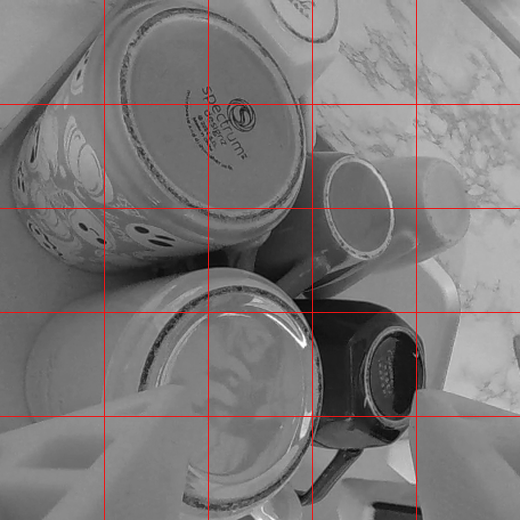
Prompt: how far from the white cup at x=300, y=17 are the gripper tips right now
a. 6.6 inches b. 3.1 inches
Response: a

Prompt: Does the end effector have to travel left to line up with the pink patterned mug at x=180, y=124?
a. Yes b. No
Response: a

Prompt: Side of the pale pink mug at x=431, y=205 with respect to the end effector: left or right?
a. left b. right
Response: b

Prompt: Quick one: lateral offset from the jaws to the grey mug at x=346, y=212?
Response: 0.8 inches to the right

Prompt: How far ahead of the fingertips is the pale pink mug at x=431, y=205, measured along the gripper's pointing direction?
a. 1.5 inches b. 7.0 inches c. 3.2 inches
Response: b

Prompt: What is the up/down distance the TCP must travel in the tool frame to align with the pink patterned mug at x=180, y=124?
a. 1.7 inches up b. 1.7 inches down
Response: a

